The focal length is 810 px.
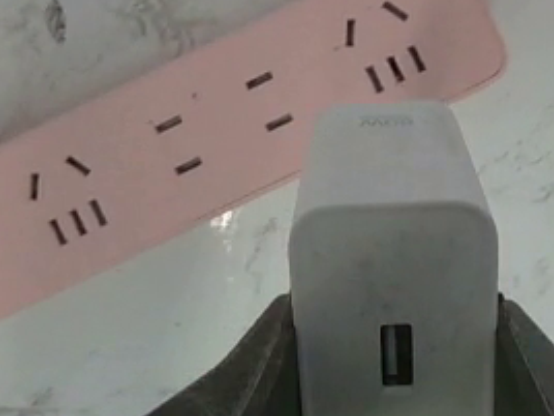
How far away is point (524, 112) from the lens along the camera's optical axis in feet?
0.86

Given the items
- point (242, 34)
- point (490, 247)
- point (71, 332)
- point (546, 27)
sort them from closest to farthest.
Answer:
point (490, 247)
point (242, 34)
point (546, 27)
point (71, 332)

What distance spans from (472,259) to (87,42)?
0.17 m

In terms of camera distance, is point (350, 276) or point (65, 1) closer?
point (350, 276)

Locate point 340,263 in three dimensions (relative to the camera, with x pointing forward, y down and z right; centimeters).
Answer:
(12.3, 0.8, 1.0)

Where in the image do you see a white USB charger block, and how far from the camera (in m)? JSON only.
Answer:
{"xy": [393, 224], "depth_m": 0.119}

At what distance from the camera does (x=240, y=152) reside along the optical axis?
23.7 centimetres

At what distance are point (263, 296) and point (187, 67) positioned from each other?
0.09 m

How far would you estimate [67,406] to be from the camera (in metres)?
0.31

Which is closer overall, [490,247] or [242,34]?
[490,247]

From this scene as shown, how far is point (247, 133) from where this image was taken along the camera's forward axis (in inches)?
9.24

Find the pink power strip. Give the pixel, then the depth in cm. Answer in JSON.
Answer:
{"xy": [166, 183], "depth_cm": 24.1}

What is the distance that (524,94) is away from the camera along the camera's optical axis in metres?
0.26

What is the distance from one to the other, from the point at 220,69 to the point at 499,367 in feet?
0.45

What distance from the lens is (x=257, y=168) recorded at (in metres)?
0.24

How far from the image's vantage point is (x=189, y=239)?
0.919 feet

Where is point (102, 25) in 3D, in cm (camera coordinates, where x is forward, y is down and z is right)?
(24.9, -5.4, -5.0)

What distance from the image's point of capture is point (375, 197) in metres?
0.12
